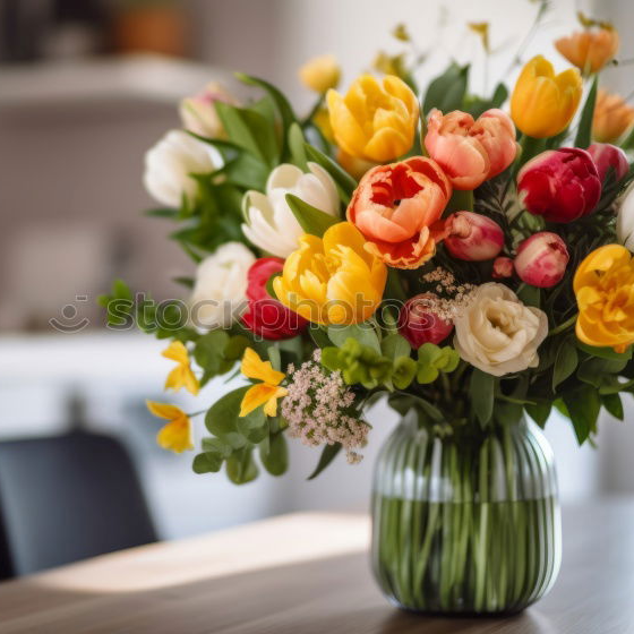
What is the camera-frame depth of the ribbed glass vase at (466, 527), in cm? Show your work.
Edge pixels: (412, 416), (412, 613)
Physical span across the view ≈ 16.7 cm
Apparent span = 613 − 416 = 197 px
Focal length ≈ 1190 px
Depth = focal length × physical span ÷ apparent span = 1190 × 16.7 ÷ 197 = 100.9 cm
